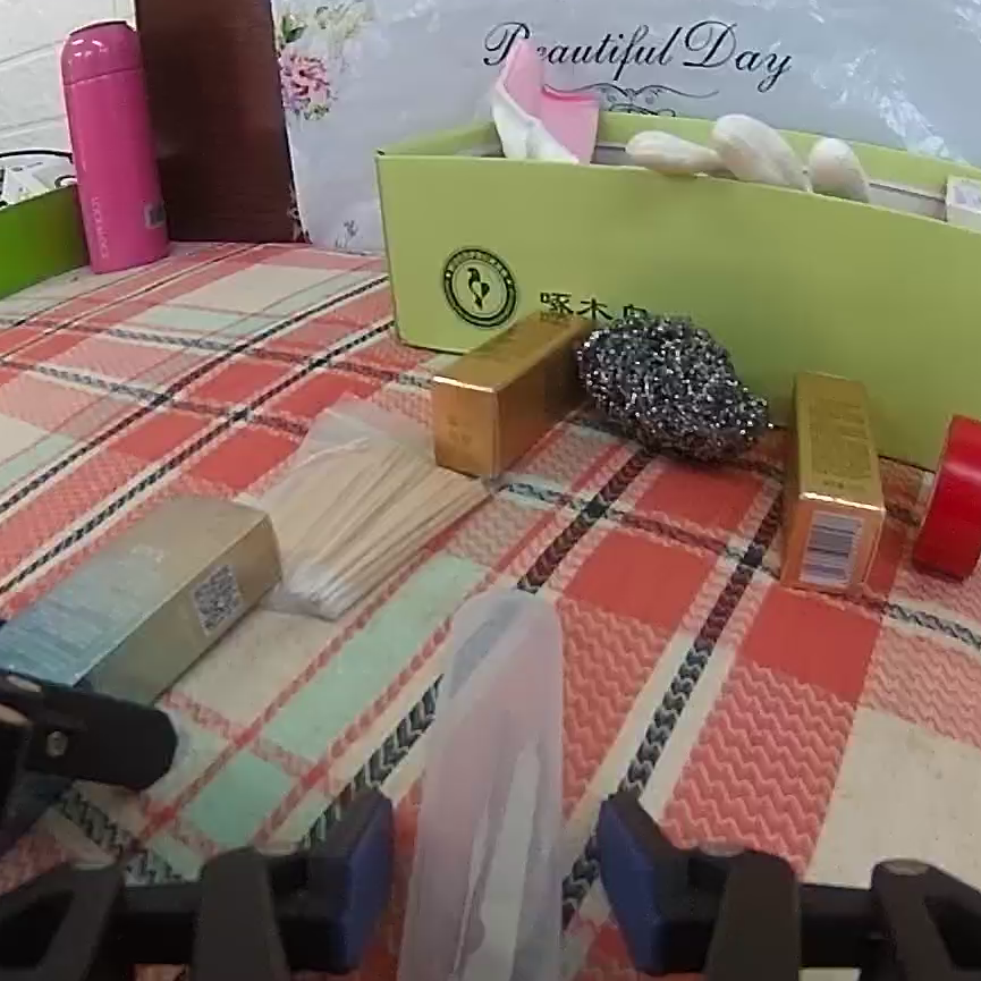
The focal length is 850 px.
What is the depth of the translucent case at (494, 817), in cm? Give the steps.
True size ≈ 2.4 cm
Edge pixels: (419, 812), (566, 823)
Size in the image = √((566 - 419)² + (823 - 812)²) = 147 px
Depth = focal length × true size / size in the image = 850 × 2.4 / 147 = 13.9 cm
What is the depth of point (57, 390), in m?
0.36
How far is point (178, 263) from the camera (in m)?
0.52
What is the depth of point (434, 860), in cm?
13.0
